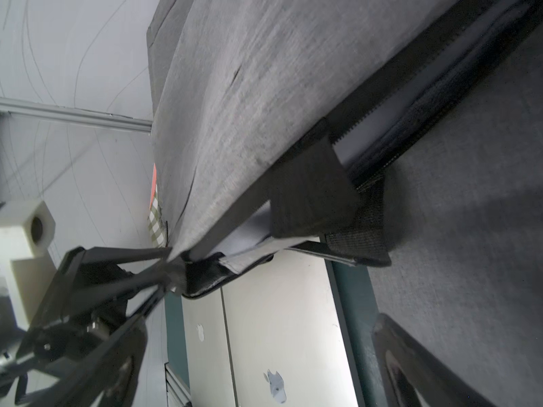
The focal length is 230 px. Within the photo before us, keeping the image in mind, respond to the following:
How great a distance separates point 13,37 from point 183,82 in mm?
512

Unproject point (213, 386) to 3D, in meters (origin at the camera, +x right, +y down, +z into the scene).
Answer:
(-0.101, 0.294, 0.391)

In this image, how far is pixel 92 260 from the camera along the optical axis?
17.7cm

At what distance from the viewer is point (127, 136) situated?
75.2 cm

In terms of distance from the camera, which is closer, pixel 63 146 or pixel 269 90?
pixel 269 90

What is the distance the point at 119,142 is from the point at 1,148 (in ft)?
0.927

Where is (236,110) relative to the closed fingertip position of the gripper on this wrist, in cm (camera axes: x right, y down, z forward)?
(-1.0, -9.3, 1.8)

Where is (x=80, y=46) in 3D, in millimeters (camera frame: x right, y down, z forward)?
(-438, -335, 479)

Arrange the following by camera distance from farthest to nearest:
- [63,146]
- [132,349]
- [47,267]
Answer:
[63,146], [47,267], [132,349]

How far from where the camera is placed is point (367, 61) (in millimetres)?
80

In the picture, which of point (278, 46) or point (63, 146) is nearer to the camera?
point (278, 46)

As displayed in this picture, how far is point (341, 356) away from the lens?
20.3 cm

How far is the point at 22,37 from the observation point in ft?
1.415

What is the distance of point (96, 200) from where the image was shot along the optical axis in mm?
662

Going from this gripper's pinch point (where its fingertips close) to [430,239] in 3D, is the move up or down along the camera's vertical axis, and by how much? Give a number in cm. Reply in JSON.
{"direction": "up", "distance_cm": 2.9}

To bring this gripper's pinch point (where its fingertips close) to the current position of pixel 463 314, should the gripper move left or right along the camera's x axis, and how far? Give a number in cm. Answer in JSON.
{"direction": "right", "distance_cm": 11.1}

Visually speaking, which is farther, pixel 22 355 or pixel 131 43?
pixel 131 43

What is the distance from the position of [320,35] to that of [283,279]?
0.714ft

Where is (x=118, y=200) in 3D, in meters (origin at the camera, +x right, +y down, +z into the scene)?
(-0.497, -0.009, 0.698)

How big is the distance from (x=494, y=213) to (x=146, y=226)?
821mm

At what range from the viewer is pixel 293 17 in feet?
0.303

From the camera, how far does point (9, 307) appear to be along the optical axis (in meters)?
0.171

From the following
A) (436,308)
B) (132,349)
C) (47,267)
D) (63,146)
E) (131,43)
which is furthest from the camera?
(63,146)

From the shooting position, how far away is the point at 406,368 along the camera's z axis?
7.7 cm

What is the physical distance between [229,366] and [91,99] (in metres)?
0.757

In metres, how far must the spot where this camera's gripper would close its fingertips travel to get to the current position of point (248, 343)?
0.248

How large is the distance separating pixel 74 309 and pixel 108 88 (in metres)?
0.668
